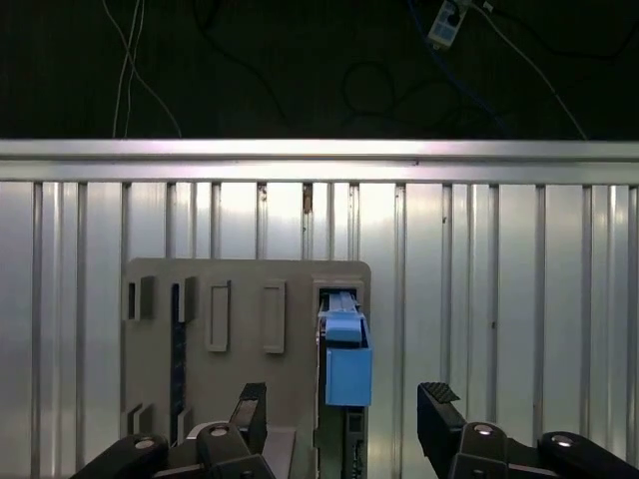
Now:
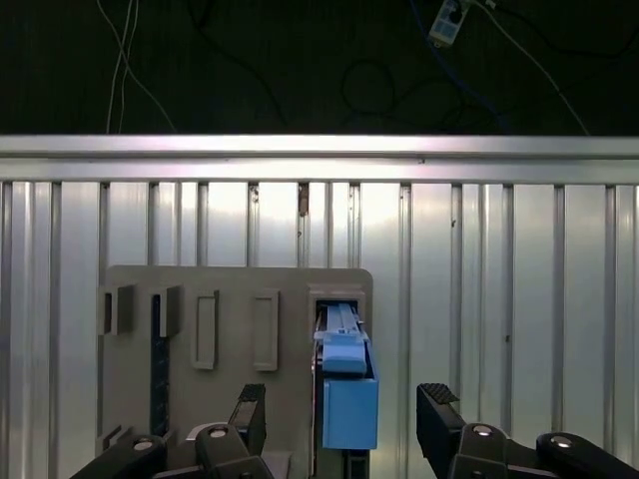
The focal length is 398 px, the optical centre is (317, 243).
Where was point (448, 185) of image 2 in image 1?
[440, 185]
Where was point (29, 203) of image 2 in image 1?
[58, 201]
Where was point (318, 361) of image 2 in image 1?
[321, 334]
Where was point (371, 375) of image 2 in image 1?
[366, 345]
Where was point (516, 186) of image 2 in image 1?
[501, 186]
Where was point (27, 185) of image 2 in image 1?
[56, 185]
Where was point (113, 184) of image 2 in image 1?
[134, 184]
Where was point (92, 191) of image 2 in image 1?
[115, 190]
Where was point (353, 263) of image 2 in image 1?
[353, 257]
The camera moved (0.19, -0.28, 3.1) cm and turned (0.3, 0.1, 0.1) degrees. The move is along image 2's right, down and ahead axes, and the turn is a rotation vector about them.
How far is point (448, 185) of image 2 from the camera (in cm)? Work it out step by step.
Match in image 1: (440, 185)
Lens distortion: small
Corrected for the turn = (440, 185) rotated by (-0.3, -0.1, -0.1) degrees = (439, 187)
Shift in x = 439 − 448 = -9 px, too small to triangulate
Estimated depth ≈ 31.0 cm
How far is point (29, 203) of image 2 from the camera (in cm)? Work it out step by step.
Match in image 1: (58, 201)
Lens distortion: small
Corrected for the turn = (58, 201) rotated by (-0.3, -0.1, -0.1) degrees = (57, 204)
Shift in x = 57 − 29 = 28 px
Pixels from centre = 57 − 317 = -260 px
Depth = (focal length × move right − pixels from centre × move ahead) ÷ shift = (398 × 0.19 − (-260) × 3.1) ÷ 28 = (75.62 − (-806)) ÷ 28 = 881.62 ÷ 28 = 31.5 cm
